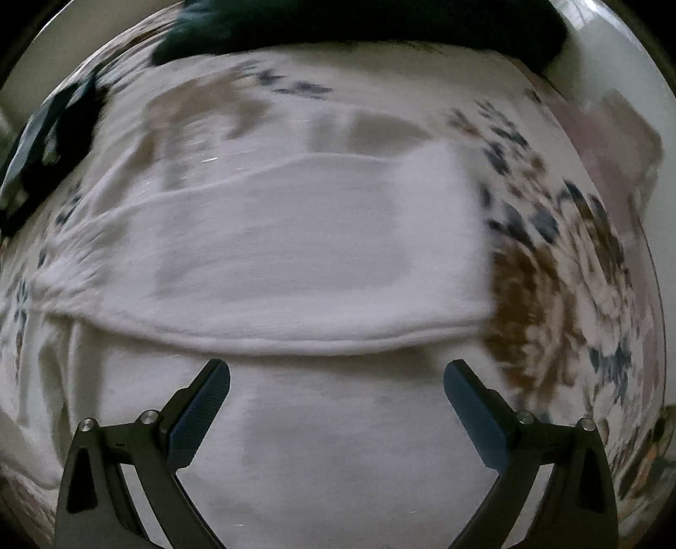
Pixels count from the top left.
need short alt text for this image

Gripper above pale cloth on floral fabric

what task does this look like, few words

Likely folding or handling cloth

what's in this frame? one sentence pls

A two-fingered gripper is over a pale, partly folded piece of cloth lying on floral fabric, with dark fabric at the top edge.

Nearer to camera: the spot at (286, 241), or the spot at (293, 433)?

The spot at (293, 433)

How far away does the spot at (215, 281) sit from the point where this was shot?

163 millimetres

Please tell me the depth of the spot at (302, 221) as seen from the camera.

172 millimetres

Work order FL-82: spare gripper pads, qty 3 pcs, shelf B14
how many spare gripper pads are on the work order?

The work order lists 3 pcs of spare gripper pads.

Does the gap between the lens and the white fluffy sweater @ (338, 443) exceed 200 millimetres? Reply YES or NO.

NO

